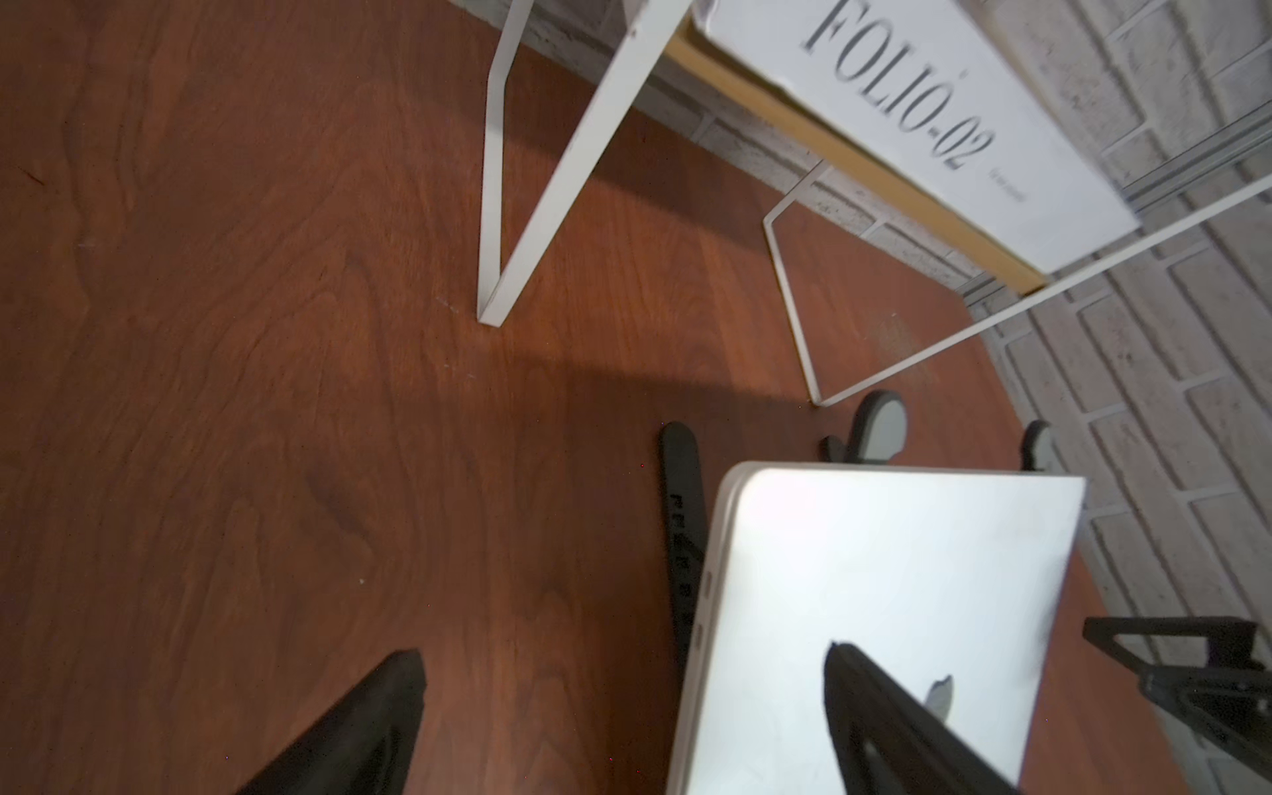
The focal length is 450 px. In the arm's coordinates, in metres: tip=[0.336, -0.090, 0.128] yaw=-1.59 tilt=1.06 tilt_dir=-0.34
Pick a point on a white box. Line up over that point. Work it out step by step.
White box: pixel (894, 67)
Spot straight below the gripper: (486, 666)
Gap right in the image ≈ 0.059 m
Gap up in the image ≈ 0.157 m
Image right, in the arm's axes = (cos(yaw), sin(yaw)) = (cos(-1.59), sin(-1.59)) = (-0.019, -1.000)
Image up, in the arm's axes = (-sin(yaw), cos(yaw)) = (1.000, -0.019)
Move = gap right × image right + gap up × image up = 0.059 × (-0.019, -1.000) + 0.157 × (1.000, -0.019) = (0.156, -0.062) m
New position = tip + move = (0.336, -0.090) + (0.156, -0.062) = (0.492, -0.152) m
Length of the move = √(0.156² + (-0.062)²) = 0.168 m
Already lined up (within 0.02 m)? 0.168 ≥ 0.02, so no
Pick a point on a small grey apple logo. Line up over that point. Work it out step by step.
Small grey apple logo: pixel (943, 693)
Spot straight below the gripper: (486, 666)
Gap right in the image ≈ 0.182 m
Gap up in the image ≈ -0.010 m
Image right, in the arm's axes = (cos(yaw), sin(yaw)) = (cos(-1.59), sin(-1.59)) = (-0.019, -1.000)
Image up, in the arm's axes = (-sin(yaw), cos(yaw)) = (1.000, -0.019)
Move = gap right × image right + gap up × image up = 0.182 × (-0.019, -1.000) + (-0.010) × (1.000, -0.019) = (-0.013, -0.182) m
New position = tip + move = (0.336, -0.090) + (-0.013, -0.182) = (0.323, -0.272) m
Length of the move = √((-0.013)² + (-0.182)²) = 0.182 m
Already lined up (within 0.02 m)? 0.182 ≥ 0.02, so no
